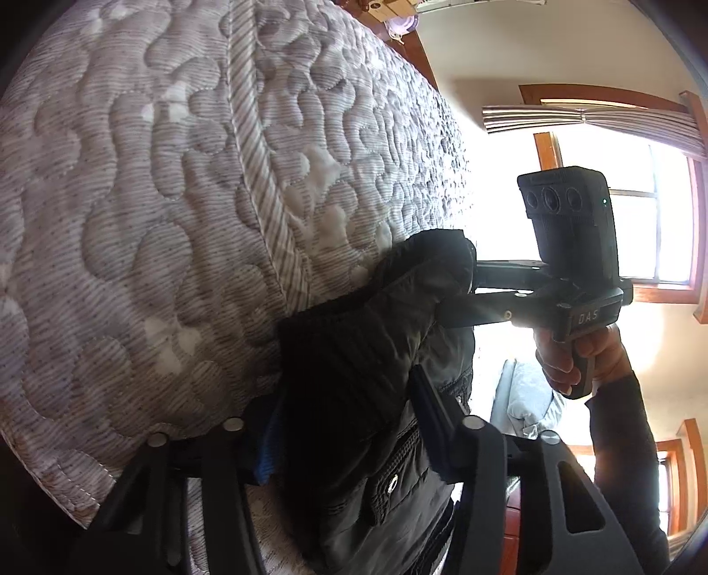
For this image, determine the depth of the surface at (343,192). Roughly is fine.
136 millimeters
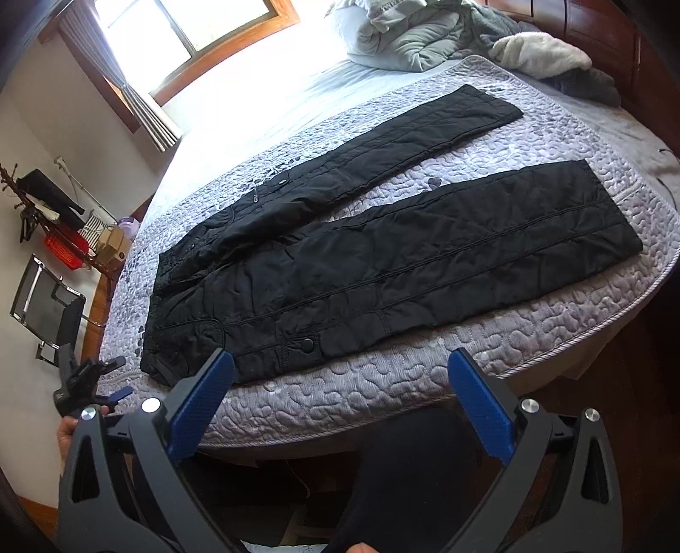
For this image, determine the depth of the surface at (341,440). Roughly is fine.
301 millimeters
